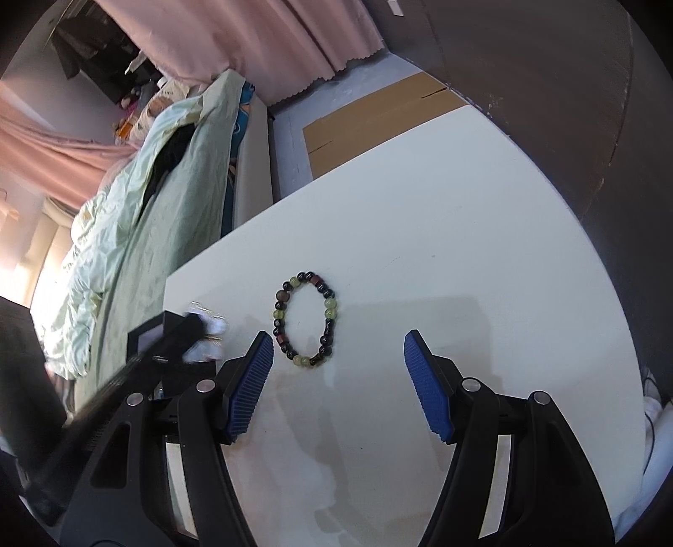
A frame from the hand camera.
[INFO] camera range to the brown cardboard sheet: 39.3 in
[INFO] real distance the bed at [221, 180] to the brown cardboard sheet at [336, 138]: 23.3 in
